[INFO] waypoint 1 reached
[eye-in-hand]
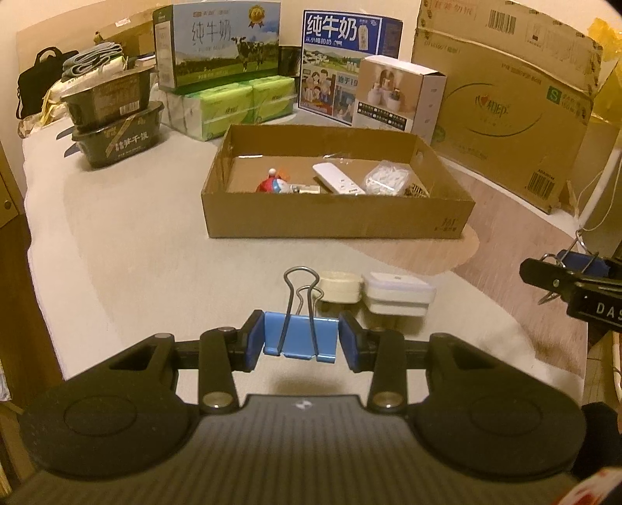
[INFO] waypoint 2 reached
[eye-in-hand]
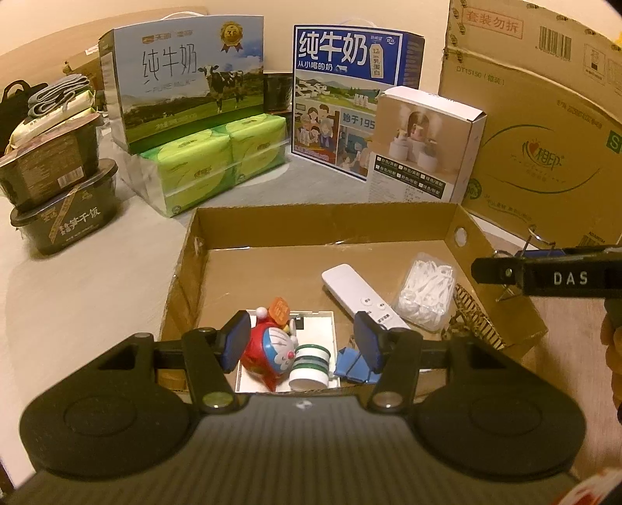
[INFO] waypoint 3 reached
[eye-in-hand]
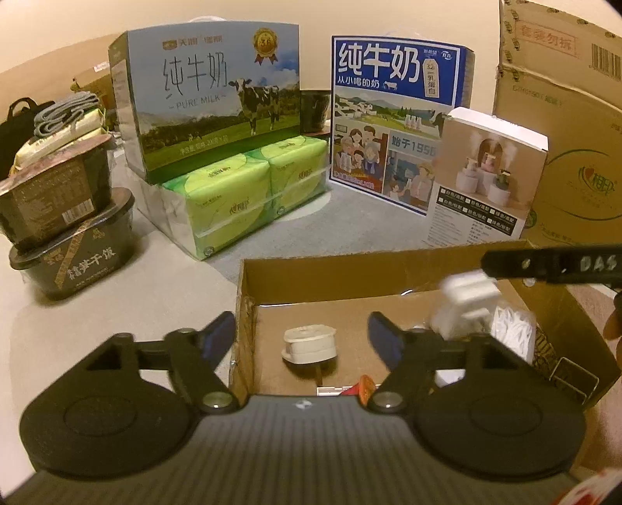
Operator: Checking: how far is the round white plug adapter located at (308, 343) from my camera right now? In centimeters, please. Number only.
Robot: 20.5
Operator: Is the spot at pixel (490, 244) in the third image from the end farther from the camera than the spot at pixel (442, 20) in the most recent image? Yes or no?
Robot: No.
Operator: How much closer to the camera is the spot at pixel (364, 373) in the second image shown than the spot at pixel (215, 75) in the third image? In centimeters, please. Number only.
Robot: 9.4
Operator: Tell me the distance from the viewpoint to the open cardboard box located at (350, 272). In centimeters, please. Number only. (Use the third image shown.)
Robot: 27.3
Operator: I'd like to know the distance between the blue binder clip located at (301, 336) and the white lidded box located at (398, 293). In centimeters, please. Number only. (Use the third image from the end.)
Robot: 11.8
